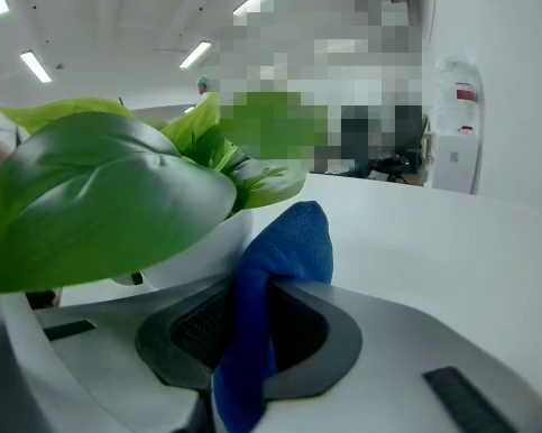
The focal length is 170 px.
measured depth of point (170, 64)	2.97 meters.
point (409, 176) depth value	1.69 meters.
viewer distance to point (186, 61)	2.43 meters.
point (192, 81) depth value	3.61 meters.
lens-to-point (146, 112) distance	3.46 meters.
